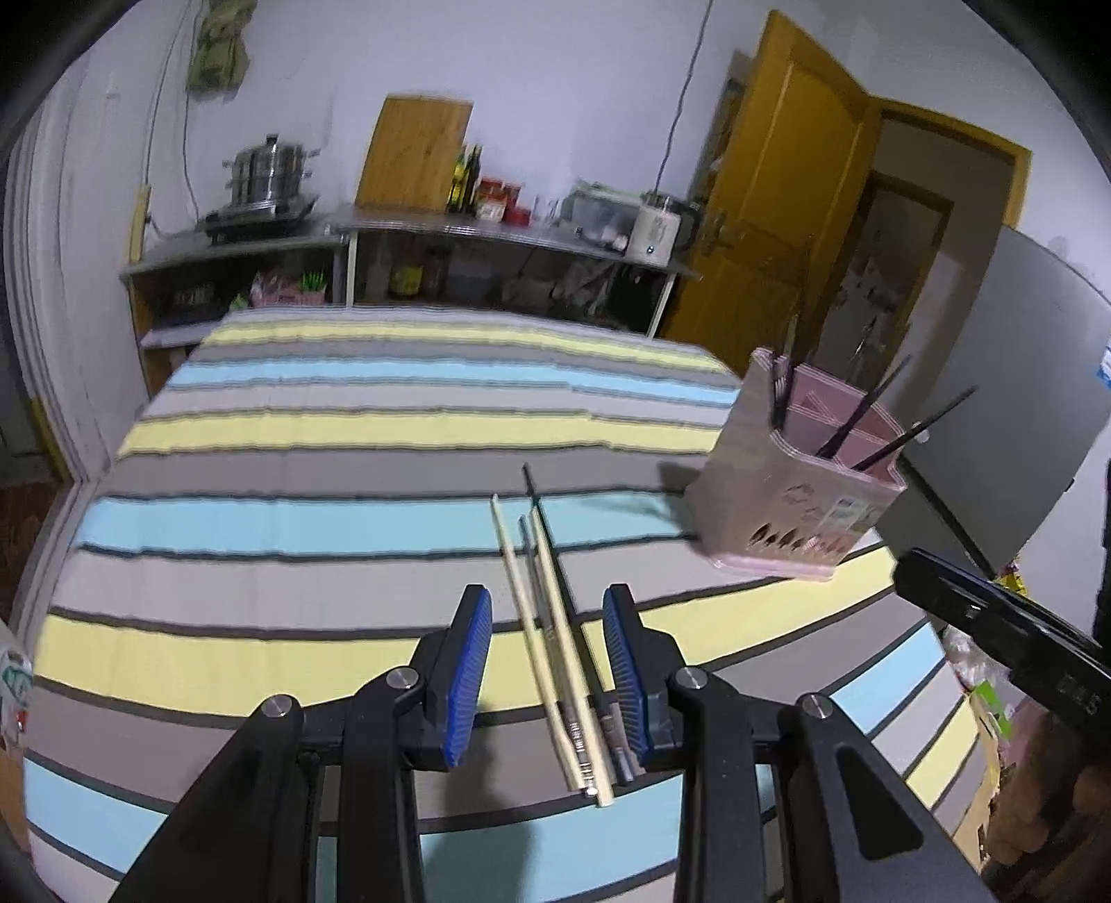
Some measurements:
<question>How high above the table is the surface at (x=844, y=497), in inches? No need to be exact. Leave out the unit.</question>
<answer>3</answer>
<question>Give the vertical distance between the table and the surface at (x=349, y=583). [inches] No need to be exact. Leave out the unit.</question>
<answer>0</answer>
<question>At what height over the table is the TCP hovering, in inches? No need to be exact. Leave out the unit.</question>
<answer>4</answer>
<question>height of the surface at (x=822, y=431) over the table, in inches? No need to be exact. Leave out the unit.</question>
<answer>4</answer>
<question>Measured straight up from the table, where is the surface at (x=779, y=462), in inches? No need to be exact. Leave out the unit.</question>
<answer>4</answer>
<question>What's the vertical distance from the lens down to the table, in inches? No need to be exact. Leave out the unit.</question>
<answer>8</answer>
